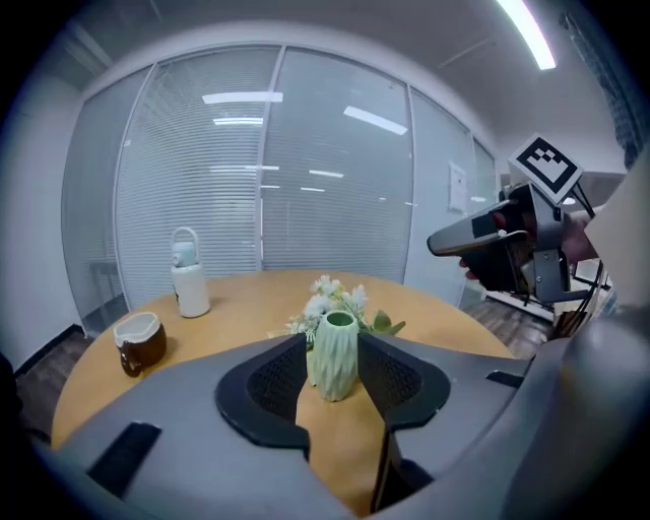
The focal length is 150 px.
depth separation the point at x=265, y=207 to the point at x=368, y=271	27.3 centimeters
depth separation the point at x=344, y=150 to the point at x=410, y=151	13.1 centimeters
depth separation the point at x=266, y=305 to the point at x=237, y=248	36.8 centimeters
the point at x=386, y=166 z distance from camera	93.6 centimeters
